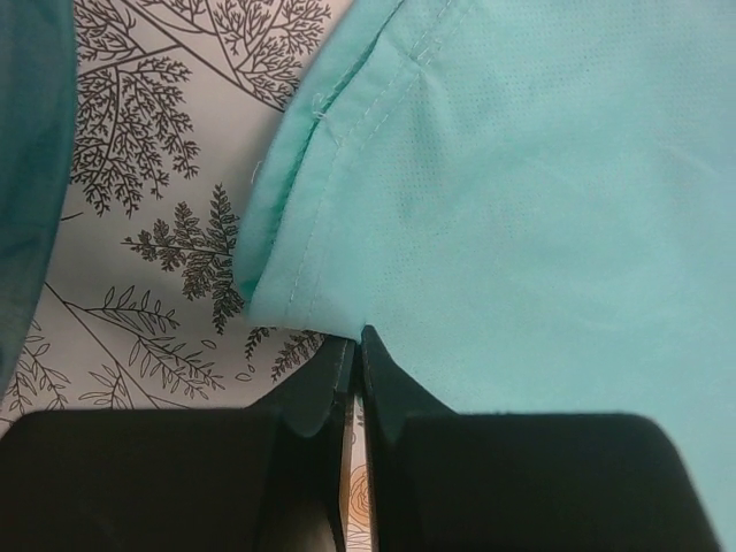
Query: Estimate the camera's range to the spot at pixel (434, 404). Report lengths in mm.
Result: 81mm.
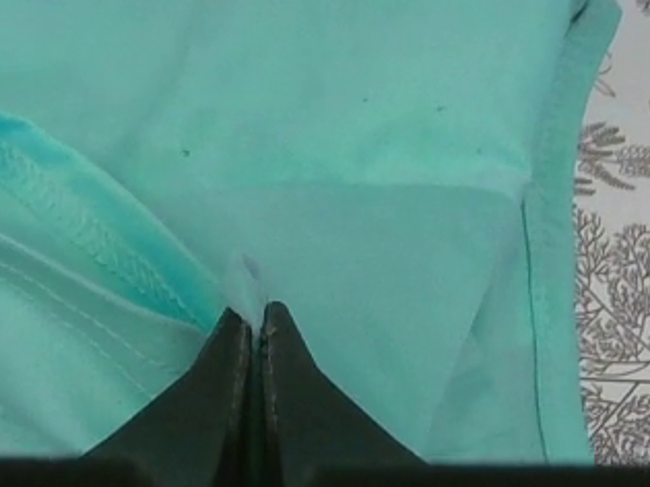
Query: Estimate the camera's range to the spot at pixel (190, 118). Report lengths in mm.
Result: 244mm.
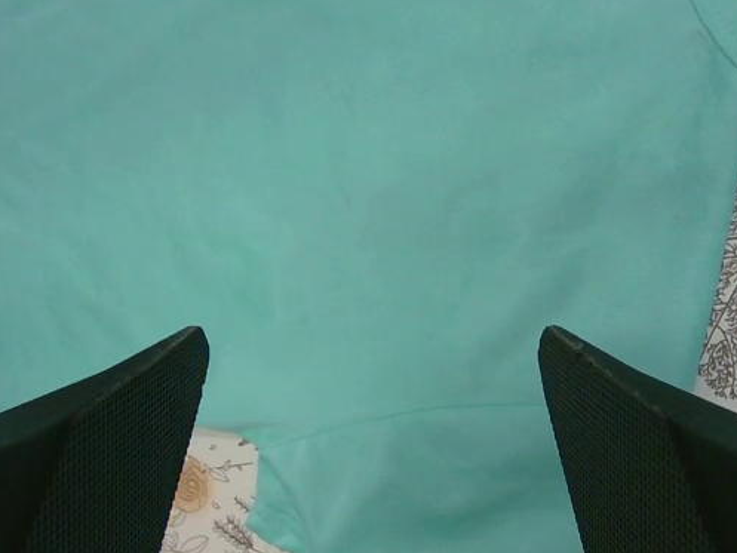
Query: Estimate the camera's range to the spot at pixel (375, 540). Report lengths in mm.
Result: 263mm.
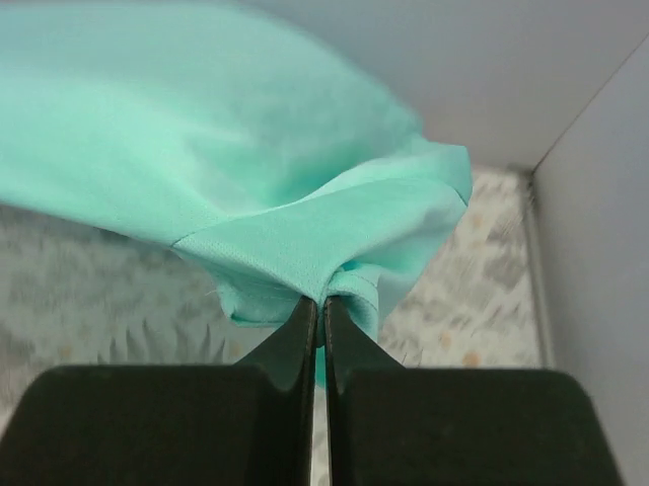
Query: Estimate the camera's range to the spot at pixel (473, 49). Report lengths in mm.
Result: 480mm.
